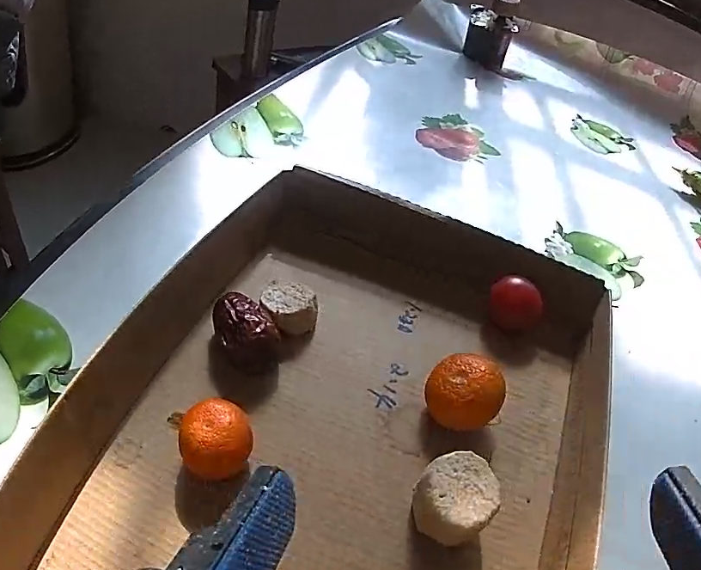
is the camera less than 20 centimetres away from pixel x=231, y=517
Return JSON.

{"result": true}

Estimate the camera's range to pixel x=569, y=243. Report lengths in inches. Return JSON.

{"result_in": 14.1}

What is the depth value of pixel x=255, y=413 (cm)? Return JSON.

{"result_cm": 23.0}

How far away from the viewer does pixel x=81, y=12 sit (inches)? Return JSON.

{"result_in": 61.3}

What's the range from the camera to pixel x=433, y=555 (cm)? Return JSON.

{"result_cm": 18.8}

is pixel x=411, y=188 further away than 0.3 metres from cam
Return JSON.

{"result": true}

